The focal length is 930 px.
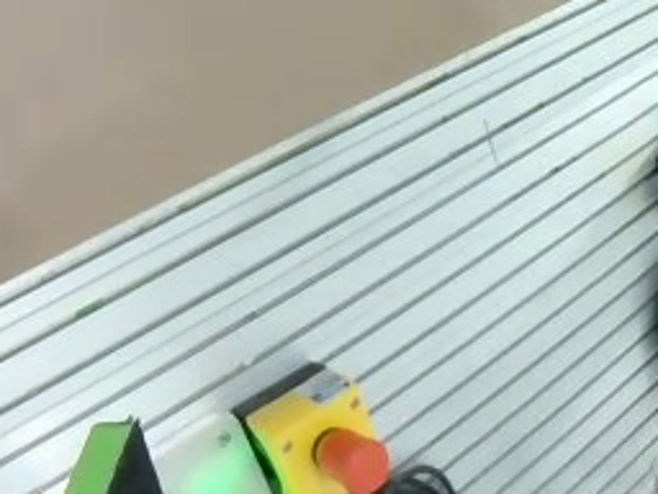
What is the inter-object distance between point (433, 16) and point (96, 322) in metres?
0.284

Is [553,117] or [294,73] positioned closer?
[294,73]

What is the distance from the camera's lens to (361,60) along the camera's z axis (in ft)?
1.638

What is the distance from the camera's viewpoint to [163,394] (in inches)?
24.41

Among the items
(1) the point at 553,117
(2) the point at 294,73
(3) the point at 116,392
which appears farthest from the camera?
(1) the point at 553,117

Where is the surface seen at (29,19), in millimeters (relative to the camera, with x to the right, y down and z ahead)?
(-136, -100, 397)

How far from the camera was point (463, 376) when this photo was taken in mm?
770

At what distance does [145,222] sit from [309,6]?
19.5 cm

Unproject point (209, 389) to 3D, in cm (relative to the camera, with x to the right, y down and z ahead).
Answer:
(-8.3, 9.9, 63.9)

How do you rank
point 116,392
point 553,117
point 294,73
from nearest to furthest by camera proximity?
point 294,73, point 116,392, point 553,117

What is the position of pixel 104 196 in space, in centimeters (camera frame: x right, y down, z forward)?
(-10.6, -2.2, 43.2)

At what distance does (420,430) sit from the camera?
753mm

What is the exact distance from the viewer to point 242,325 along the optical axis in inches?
25.44

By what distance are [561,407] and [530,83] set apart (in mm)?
306

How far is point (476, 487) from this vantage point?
0.801 metres

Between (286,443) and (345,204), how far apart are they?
7.03 inches

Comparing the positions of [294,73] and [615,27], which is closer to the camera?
[294,73]

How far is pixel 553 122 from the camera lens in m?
0.782

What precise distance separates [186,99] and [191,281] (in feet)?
0.651

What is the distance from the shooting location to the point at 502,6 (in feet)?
1.803

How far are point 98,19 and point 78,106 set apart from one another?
4.2 cm

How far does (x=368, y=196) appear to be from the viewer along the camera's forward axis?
688mm
